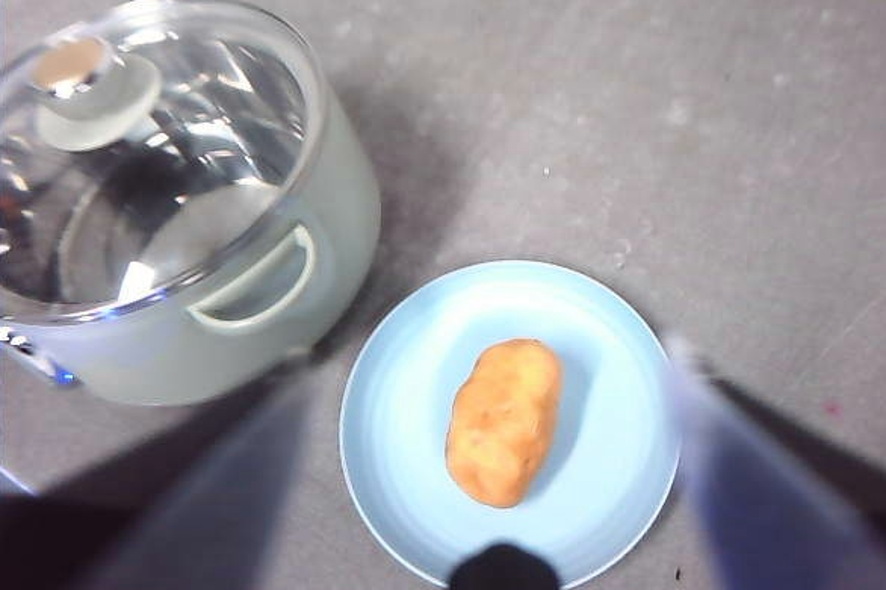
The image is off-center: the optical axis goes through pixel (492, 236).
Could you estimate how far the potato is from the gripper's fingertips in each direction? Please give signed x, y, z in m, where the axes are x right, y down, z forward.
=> (0.005, 0.072, 0.228)
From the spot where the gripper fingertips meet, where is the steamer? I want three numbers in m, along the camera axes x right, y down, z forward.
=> (-0.099, -0.015, 0.265)
